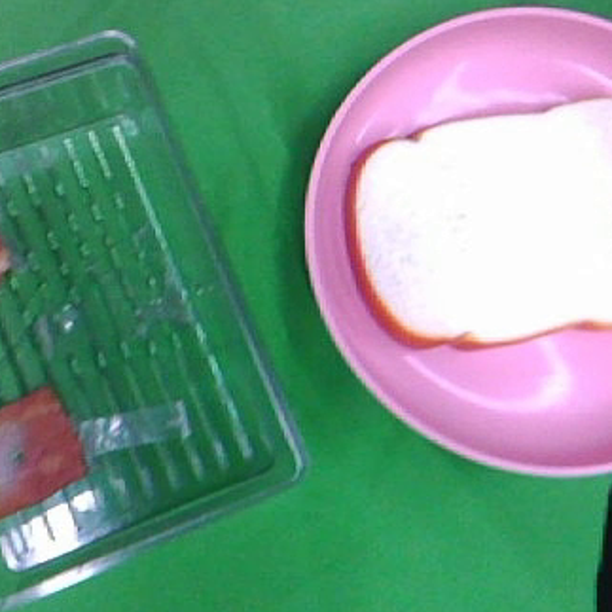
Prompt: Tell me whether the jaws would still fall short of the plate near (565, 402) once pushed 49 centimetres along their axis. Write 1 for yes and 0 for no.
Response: 0

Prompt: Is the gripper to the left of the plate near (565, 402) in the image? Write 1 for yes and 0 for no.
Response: 1

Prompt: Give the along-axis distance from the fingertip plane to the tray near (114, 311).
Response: Approximately 27.6 centimetres.

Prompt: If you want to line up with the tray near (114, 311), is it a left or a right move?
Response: Left, I think.

